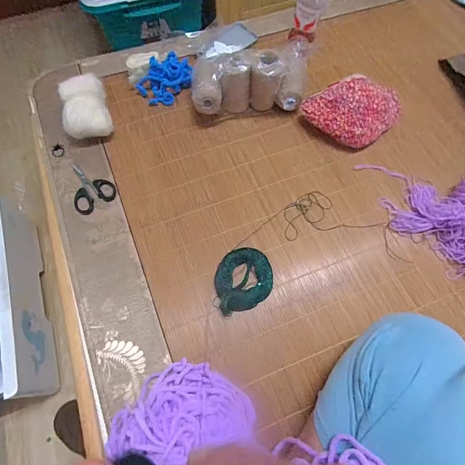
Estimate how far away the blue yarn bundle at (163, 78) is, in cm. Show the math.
Edge pixels: (135, 84), (191, 84)
Real span ≈ 12.0 cm
Span in the image = 191 - 135 = 56 px
Focal length ≈ 320 px
Depth = focal length × real span / span in the image = 320 × 12.0 / 56 = 68.6 cm
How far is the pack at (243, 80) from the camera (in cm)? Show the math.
Edge pixels: (192, 79), (306, 73)
Real span ≈ 22.5 cm
Span in the image = √((306 - 192)² + (79 - 73)²) = 114 px
Depth = focal length × real span / span in the image = 320 × 22.5 / 114 = 63.2 cm
